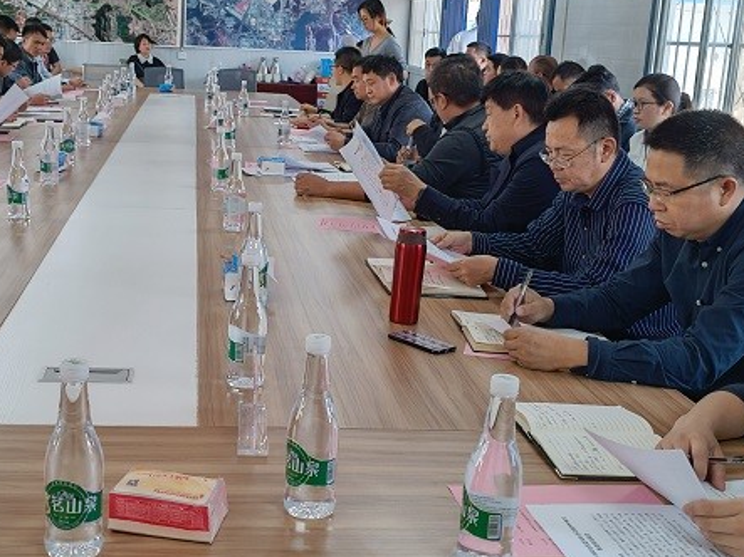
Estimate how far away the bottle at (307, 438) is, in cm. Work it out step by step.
Edges: (316, 333), (308, 521)
Real size ≈ 24.6 cm
Size in pixels = √((316 − 308)² + (521 − 333)²) = 188 px
Focal length ≈ 1050 px
Depth = focal length × real size / size in pixels = 1050 × 24.6 / 188 = 137.4 cm
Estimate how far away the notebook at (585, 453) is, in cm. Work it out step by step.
Edges: (520, 430), (658, 435)
Real size ≈ 22.1 cm
Size in pixels = √((658 − 520)² + (435 − 430)²) = 138 px
Depth = focal length × real size / size in pixels = 1050 × 22.1 / 138 = 168.2 cm
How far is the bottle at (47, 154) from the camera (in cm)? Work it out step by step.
Edges: (47, 123), (48, 185)
Real size ≈ 23.0 cm
Size in pixels = √((48 − 47)² + (185 − 123)²) = 62 px
Depth = focal length × real size / size in pixels = 1050 × 23.0 / 62 = 389.5 cm
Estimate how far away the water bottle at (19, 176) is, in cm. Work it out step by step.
Edges: (18, 140), (18, 222)
Real size ≈ 25.1 cm
Size in pixels = 222 − 140 = 82 px
Depth = focal length × real size / size in pixels = 1050 × 25.1 / 82 = 321.4 cm
